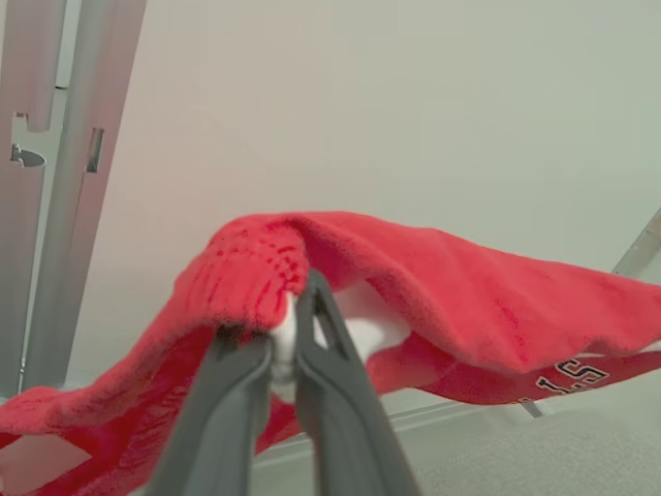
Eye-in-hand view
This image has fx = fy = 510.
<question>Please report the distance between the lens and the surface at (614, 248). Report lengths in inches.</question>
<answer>~37.3 in</answer>
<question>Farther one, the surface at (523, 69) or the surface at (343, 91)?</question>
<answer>the surface at (523, 69)</answer>
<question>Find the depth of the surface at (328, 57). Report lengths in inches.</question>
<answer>~15.9 in</answer>
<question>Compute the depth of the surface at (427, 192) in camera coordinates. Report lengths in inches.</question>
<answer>~22.5 in</answer>
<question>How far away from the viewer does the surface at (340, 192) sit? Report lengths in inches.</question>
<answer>~19.7 in</answer>
